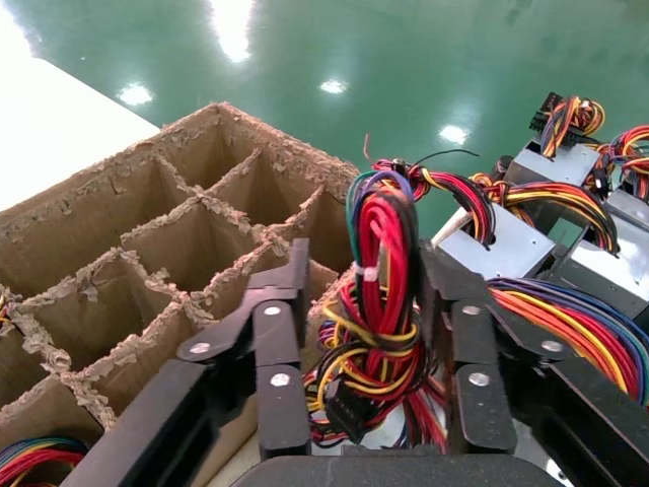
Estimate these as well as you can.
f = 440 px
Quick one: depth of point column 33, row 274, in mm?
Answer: 413
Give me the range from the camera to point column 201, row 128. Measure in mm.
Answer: 486
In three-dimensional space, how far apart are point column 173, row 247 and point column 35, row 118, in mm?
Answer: 701
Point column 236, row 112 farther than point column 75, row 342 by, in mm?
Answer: 98
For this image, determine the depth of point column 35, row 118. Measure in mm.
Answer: 907
